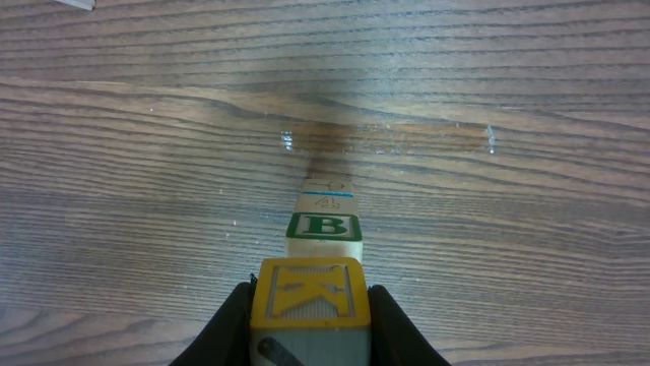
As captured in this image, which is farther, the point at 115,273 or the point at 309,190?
the point at 115,273

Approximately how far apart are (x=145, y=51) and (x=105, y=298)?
6.86 inches

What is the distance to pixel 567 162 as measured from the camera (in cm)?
20.4

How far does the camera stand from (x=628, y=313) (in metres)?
0.228

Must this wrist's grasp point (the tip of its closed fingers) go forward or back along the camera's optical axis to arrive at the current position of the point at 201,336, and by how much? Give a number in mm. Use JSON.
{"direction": "back", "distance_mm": 30}

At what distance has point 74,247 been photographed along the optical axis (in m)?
0.226

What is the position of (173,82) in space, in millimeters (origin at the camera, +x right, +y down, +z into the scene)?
(-90, -60, 198)

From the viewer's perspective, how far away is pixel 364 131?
0.664 ft

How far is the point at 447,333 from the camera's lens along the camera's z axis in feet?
0.773

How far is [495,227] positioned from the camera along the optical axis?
21.5 cm

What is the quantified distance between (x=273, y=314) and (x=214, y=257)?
0.528 ft

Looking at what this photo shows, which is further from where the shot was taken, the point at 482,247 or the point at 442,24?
the point at 482,247

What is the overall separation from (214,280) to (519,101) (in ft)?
0.748

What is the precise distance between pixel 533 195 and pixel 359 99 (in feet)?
0.420

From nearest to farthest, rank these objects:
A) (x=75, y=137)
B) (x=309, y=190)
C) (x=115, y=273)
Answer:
1. (x=309, y=190)
2. (x=75, y=137)
3. (x=115, y=273)

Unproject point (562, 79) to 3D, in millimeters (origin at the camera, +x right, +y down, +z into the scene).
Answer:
(141, -60, 192)

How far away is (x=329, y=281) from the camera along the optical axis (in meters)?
0.087

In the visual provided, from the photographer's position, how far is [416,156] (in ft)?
0.673

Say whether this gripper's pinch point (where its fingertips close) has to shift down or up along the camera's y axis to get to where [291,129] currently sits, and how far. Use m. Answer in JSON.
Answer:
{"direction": "up", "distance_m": 0.067}

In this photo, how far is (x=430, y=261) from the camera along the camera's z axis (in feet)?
0.730

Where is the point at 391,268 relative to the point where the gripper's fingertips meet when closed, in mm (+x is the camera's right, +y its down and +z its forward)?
(48, 25, 130)

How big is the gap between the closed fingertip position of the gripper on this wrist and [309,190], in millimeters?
95

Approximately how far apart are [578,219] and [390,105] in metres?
0.145

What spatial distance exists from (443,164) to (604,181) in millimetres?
103

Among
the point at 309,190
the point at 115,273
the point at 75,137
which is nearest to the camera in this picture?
the point at 309,190

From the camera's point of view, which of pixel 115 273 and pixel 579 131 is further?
pixel 115 273

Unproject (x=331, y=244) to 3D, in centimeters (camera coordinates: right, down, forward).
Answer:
(0.4, 2.3, 12.2)
